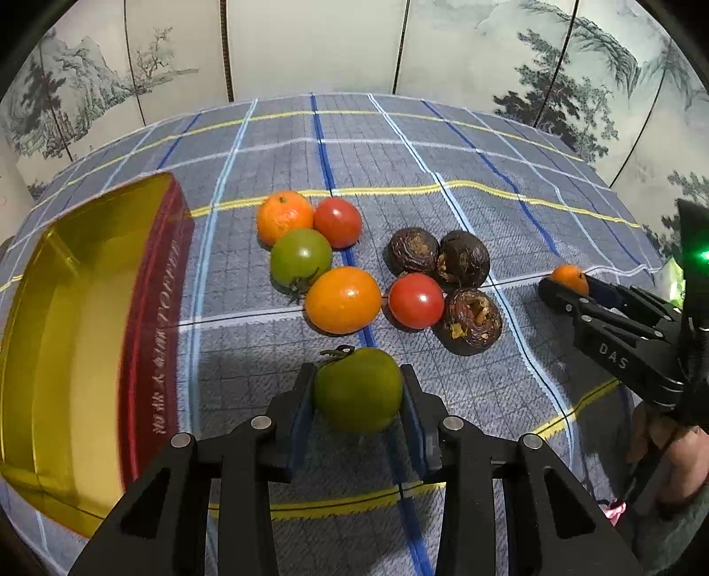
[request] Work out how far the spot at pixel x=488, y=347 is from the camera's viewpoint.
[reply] Its depth is about 0.143 m.
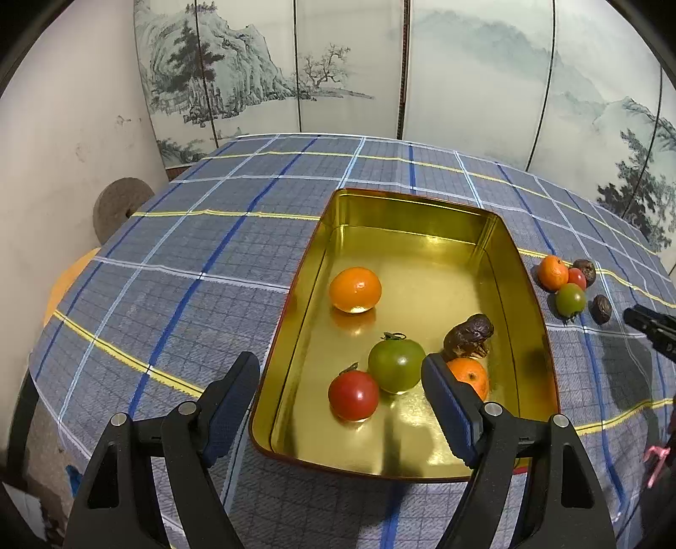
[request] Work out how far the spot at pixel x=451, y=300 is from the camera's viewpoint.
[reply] Its depth is about 0.215 m.
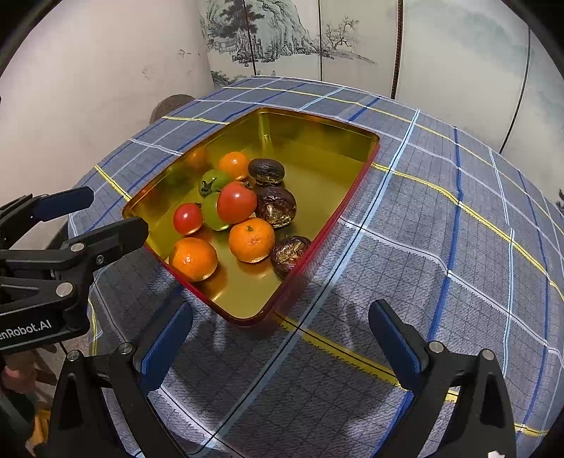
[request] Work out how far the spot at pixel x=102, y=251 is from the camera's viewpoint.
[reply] Its depth is about 0.075 m.
